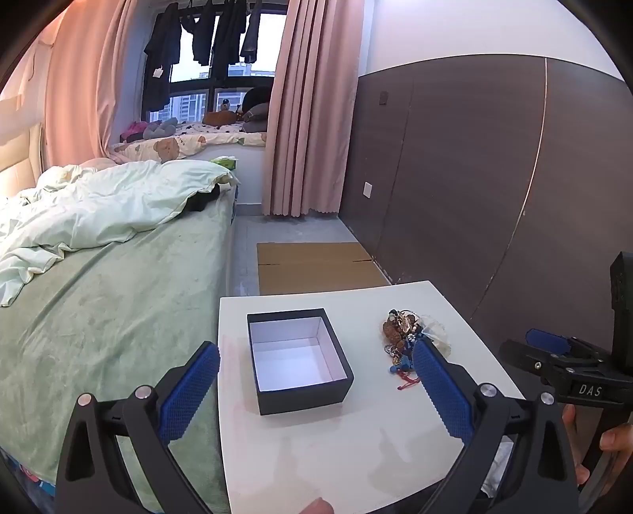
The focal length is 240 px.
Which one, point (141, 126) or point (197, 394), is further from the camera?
point (141, 126)

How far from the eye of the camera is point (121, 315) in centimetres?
31.8

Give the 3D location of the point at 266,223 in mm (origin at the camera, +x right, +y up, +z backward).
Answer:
(-374, 357, -1766)

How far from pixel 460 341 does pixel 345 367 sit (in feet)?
0.828

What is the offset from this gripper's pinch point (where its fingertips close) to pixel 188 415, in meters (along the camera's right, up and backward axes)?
(-0.045, -0.016, 0.064)

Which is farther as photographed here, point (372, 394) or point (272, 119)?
point (272, 119)

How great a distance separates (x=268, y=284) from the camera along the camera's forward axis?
1.171 m

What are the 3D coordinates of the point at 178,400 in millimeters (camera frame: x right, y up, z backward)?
(-45, -43, -62)

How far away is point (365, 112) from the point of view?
1388 mm

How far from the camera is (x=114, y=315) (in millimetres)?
311

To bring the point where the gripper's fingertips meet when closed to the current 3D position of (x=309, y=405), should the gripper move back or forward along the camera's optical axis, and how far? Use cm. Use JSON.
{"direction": "forward", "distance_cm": 12.3}

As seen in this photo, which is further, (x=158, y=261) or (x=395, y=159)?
(x=395, y=159)

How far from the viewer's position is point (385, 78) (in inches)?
42.84

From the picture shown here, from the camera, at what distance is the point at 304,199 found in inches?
69.15

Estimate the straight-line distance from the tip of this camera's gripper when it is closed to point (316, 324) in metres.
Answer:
0.212

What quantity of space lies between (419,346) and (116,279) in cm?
55.7

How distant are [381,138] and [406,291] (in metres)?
1.160

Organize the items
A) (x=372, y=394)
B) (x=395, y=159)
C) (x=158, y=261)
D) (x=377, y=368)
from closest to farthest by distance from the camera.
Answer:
(x=372, y=394)
(x=377, y=368)
(x=158, y=261)
(x=395, y=159)

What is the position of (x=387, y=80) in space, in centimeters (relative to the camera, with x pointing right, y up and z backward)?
(42.6, 113.8, -107.0)

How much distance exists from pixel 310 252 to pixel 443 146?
3.154ft

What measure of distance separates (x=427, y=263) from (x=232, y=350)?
3.053 feet

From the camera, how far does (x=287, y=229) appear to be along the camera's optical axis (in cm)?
171.2

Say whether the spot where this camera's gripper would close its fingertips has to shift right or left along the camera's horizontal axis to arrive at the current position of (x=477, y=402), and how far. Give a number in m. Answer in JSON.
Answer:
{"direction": "right", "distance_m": 0.054}

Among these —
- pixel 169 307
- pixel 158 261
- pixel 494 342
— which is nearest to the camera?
pixel 169 307

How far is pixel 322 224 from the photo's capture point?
1856 mm

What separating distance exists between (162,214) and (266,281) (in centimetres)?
65.9

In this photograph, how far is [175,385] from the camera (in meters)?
0.066
